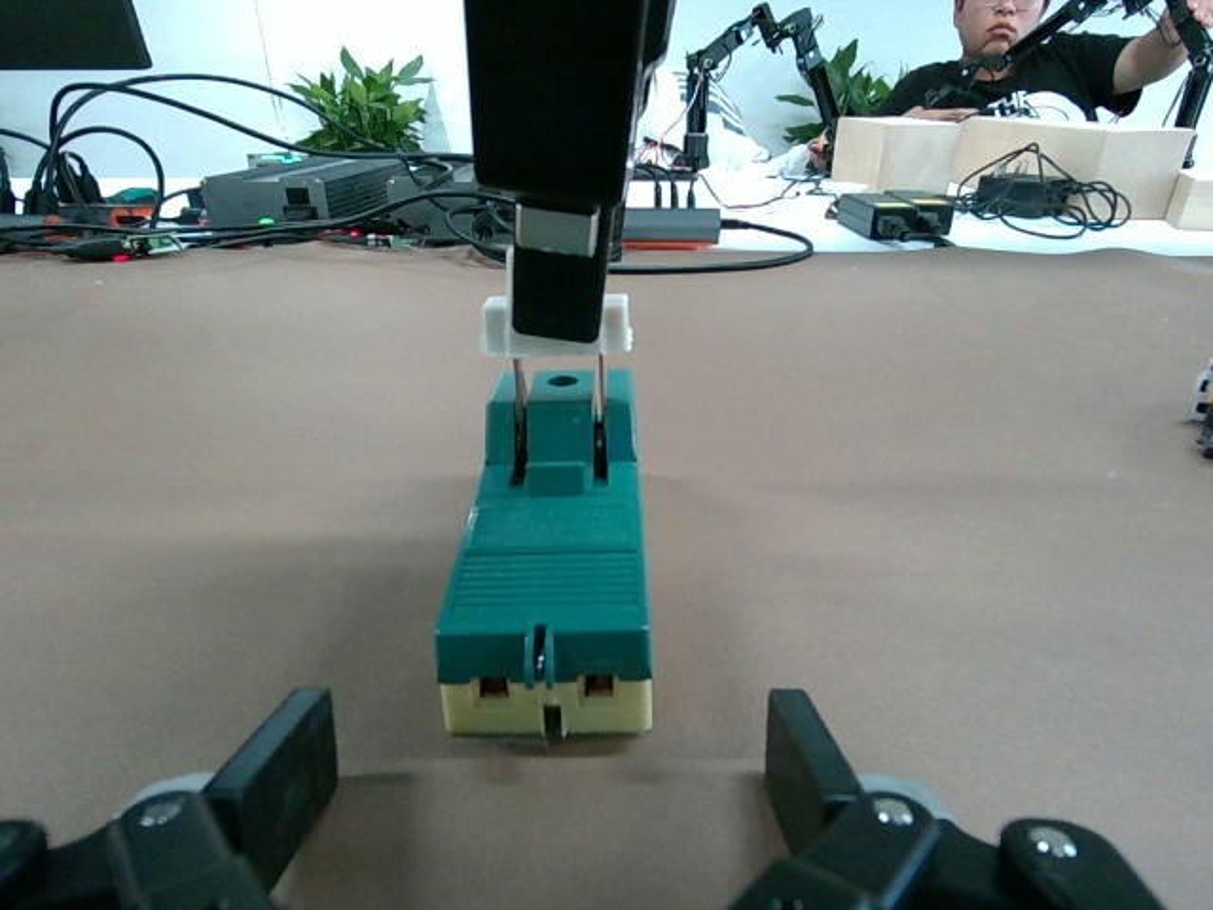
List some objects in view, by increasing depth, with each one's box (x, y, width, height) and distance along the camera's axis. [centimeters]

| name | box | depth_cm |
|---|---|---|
| gray power supply box | [387, 163, 111, 82] | 64.4 |
| gray power supply box | [201, 157, 203, 71] | 67.5 |
| beige box | [951, 118, 243, 102] | 79.4 |
| black power adapter | [972, 174, 101, 44] | 81.2 |
| beige box | [832, 118, 129, 75] | 97.8 |

